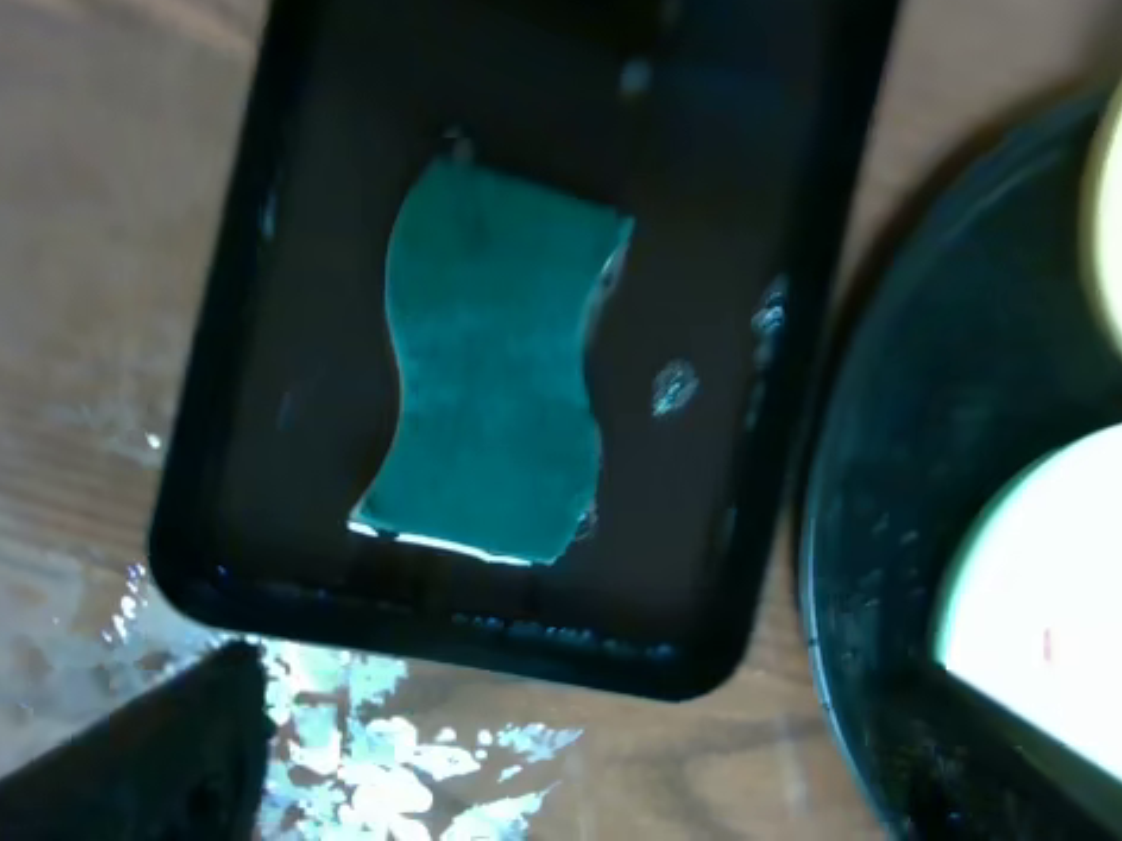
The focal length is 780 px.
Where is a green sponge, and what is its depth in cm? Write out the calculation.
Position in the image: (490, 369)
Edge pixels: (468, 551), (517, 179)
Apparent span = √((517 - 468)² + (551 - 179)²) = 375 px
Real span ≈ 12.0 cm
Distance = focal length · real span / apparent span = 780 · 12.0 / 375 = 25.0 cm
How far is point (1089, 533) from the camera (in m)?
0.312
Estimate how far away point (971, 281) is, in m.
0.298
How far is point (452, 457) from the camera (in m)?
0.248
